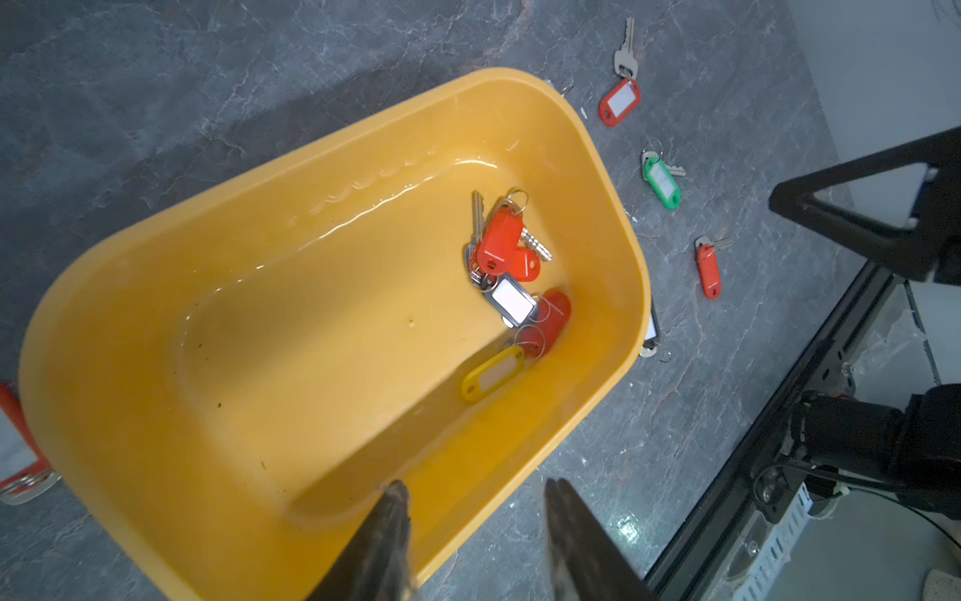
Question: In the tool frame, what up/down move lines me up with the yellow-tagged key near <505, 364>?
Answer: Down by 45 millimetres.

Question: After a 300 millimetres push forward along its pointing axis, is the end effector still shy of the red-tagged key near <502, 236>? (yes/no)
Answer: No.

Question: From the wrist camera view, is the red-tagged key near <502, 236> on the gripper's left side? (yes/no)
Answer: No.

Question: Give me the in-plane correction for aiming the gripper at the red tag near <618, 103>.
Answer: Right by 117 millimetres, then up by 101 millimetres.

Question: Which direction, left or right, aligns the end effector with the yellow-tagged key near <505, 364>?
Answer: Right.

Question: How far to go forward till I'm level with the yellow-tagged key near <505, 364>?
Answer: 118 millimetres.

